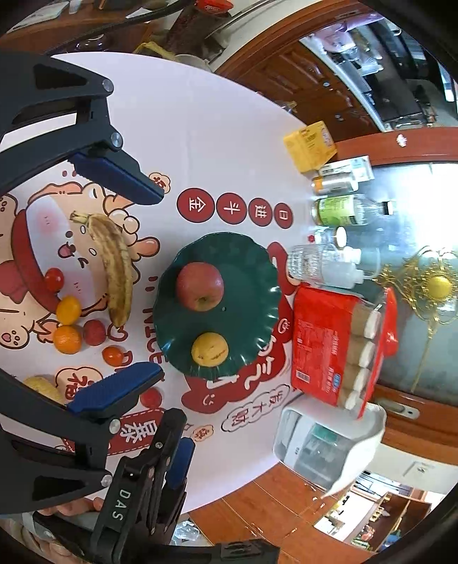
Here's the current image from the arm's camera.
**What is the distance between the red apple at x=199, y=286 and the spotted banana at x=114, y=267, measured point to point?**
About 4.2 inches apart.

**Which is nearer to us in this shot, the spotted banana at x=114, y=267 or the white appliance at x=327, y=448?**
The spotted banana sits closer.

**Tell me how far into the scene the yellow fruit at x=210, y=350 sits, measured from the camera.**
It's roughly 11.7 inches from the lens.

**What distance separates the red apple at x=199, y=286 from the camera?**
Around 10.5 inches.

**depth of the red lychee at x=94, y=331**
I'd say 9.0 inches.

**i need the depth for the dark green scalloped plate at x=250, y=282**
Its depth is about 14.9 inches.

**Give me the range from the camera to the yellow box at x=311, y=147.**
Maybe 15.6 inches.

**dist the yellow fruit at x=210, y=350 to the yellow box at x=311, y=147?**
Around 18.6 inches, point to point.

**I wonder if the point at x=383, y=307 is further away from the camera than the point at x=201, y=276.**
Yes

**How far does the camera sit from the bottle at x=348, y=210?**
Around 15.7 inches.

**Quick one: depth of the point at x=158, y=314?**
11.1 inches.

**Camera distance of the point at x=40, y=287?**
Looks like 8.1 inches.

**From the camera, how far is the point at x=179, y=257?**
About 11.2 inches.

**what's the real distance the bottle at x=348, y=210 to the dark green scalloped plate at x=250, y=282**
11.0 inches

